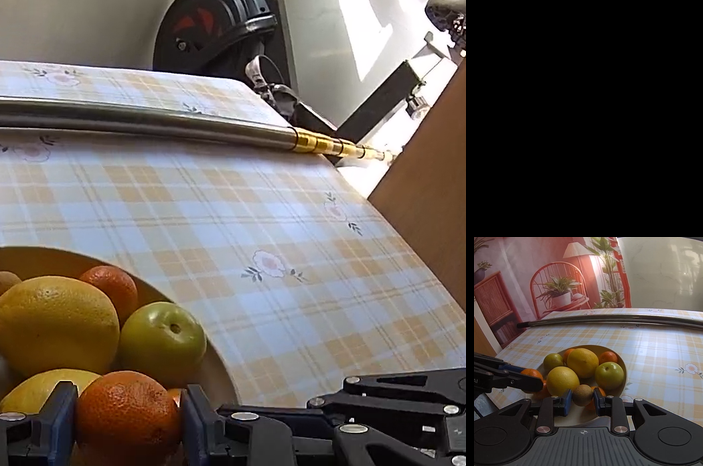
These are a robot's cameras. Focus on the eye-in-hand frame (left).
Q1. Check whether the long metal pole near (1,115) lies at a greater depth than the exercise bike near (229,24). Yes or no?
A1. No

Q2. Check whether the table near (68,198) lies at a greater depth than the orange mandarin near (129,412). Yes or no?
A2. Yes

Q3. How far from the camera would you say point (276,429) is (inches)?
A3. 3.9

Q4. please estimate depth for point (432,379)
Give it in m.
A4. 0.229

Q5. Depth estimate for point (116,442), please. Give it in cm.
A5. 11.7

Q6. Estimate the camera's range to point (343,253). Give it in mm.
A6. 498

